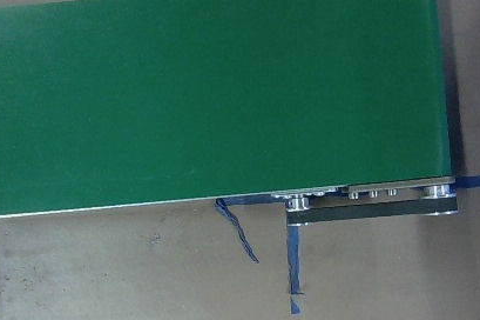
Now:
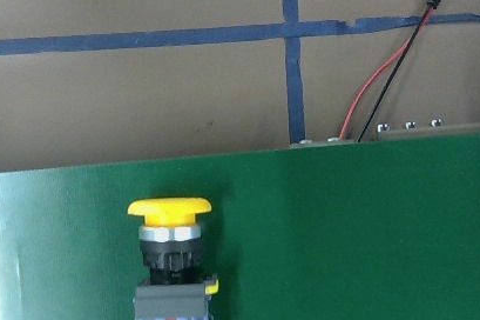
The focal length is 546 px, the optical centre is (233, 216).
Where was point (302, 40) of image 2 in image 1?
out of view
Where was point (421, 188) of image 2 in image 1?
[360, 11]
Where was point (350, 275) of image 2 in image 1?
[309, 73]
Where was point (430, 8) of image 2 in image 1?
out of view
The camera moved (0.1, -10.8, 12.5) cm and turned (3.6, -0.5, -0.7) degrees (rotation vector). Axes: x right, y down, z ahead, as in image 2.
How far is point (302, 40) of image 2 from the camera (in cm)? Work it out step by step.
Same point in image 1: out of view, so can't triangulate
Estimated depth ≈ 35.4 cm
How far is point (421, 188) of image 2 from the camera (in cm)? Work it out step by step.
Same point in image 1: (360, 11)
Lens distortion: small
Without the rotation = (360, 11) rotated by (-3.6, 0.5, 0.7) degrees = (365, 50)
Parallax in y = 50 − 188 = -138 px
Pixels from centre = 50 − 216 = -166 px
Depth = (focal length × move down − pixels from centre × move ahead) ÷ parallax = (546 × (-10.8) − (-166) × 12.5) ÷ (-138) = (-5896.8 − (-2075)) ÷ (-138) = -3821.8 ÷ (-138) = 27.7 cm
